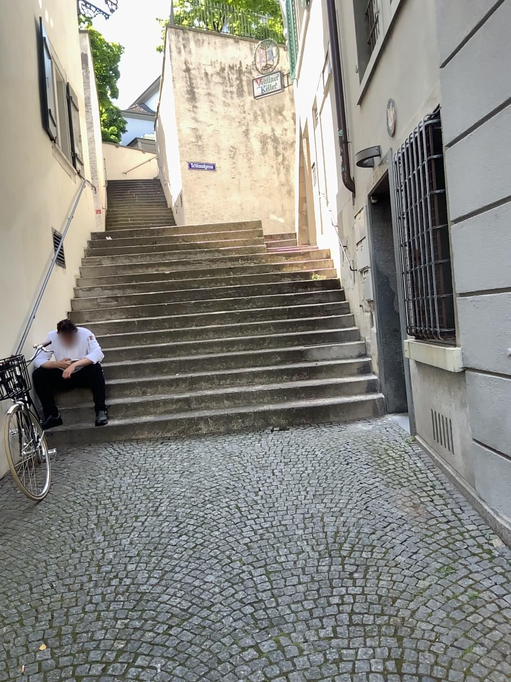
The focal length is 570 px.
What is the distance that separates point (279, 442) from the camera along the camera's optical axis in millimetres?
4887

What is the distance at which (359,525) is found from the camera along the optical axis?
3.16 metres

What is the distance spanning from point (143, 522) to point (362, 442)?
6.46 ft

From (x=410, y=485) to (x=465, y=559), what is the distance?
3.19ft

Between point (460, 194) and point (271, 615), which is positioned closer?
point (271, 615)

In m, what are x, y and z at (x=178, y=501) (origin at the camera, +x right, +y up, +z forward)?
(-0.52, -1.07, 3.75)

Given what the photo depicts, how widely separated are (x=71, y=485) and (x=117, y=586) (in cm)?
159

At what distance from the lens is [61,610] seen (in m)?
2.57

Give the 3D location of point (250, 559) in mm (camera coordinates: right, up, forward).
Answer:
(-32, -1121, 2896)

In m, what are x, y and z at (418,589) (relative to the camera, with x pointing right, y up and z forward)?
(0.71, -1.09, 2.49)

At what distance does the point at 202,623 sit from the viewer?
2.40m

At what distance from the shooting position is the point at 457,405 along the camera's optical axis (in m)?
3.33

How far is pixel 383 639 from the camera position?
2189 mm

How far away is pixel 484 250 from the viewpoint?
278 cm

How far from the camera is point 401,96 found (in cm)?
393

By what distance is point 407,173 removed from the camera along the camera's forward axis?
3707mm

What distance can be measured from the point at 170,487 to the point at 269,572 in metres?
1.42

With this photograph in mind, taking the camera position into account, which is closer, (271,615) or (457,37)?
(271,615)

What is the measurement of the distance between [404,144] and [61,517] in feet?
10.8

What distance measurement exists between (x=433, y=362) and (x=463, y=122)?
1.46 meters
